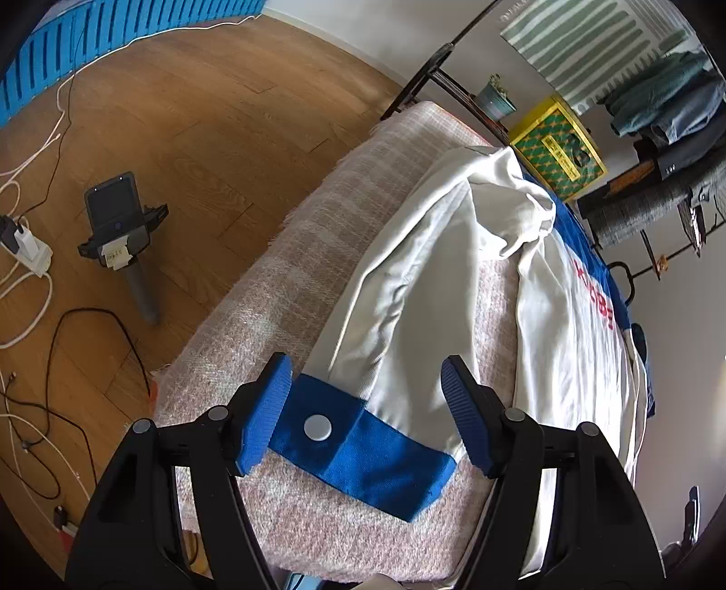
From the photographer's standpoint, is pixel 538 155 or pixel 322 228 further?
pixel 538 155

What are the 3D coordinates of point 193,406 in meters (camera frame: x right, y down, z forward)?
(-0.084, 0.059, 0.110)

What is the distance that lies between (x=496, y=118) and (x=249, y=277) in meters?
1.04

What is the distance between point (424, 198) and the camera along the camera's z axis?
0.640 feet

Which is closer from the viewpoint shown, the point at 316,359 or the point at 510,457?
the point at 510,457

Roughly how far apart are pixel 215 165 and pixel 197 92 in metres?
0.31

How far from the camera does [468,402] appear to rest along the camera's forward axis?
8.1 centimetres

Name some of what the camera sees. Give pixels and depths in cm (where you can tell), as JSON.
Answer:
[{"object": "cloth-covered table", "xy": [318, 236], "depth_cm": 18.3}, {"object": "stand", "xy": [118, 218]}, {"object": "blue cuff", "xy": [363, 449], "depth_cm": 12.8}]

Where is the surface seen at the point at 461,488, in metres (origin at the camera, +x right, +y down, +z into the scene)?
(0.068, 0.139, 0.147)

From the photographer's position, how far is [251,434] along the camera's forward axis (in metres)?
0.07

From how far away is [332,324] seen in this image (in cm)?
15.4

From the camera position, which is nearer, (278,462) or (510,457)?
(510,457)

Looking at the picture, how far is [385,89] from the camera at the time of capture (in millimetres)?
1041

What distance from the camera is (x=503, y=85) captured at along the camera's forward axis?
91.3cm

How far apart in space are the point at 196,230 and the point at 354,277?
0.40 metres

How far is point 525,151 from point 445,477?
1.04 m

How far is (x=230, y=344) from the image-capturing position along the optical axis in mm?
132

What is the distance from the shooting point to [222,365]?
0.13 metres
